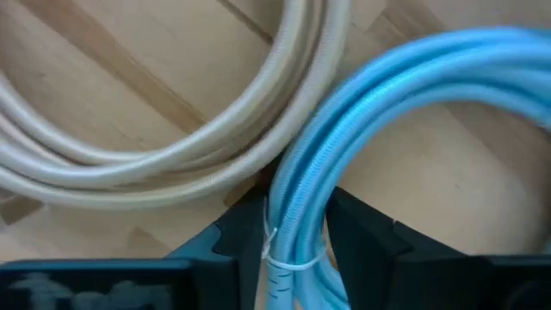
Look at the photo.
- hand lateral shift for the light blue coil: Right by 0.053 m
- depth to the light blue coil: 0.084 m
- Image up/down needed from the gripper's centerline for the light blue coil: Up
